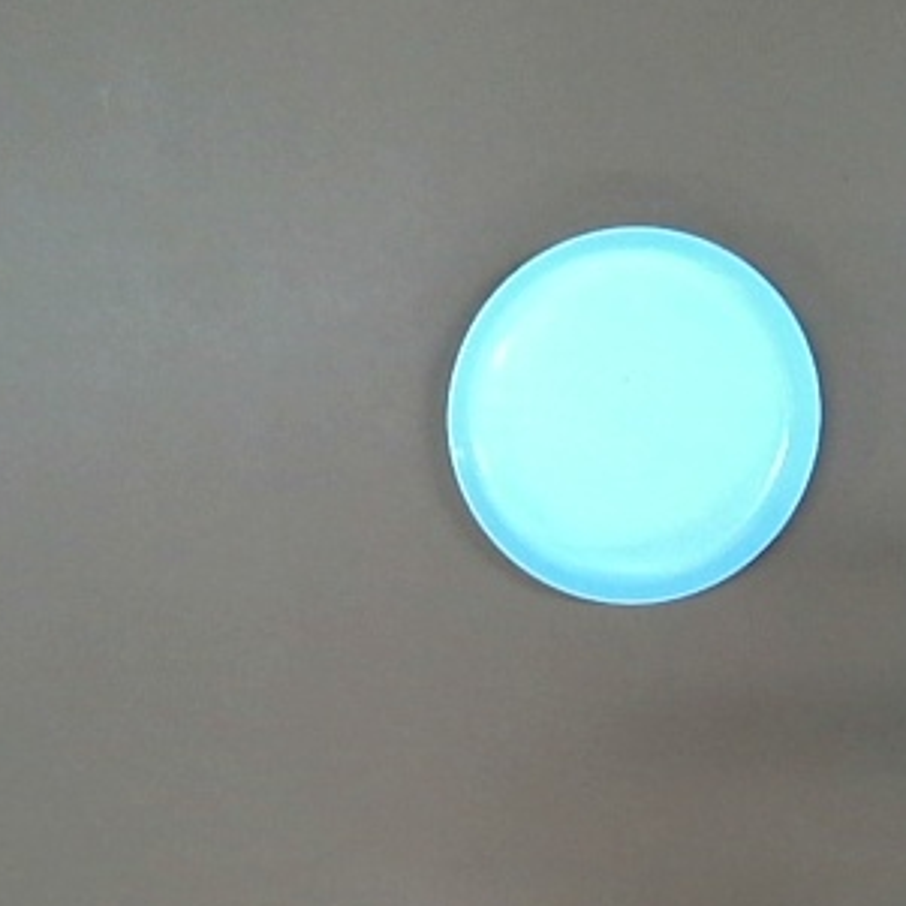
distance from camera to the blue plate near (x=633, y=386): 59.1cm
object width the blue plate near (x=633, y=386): 18.5cm
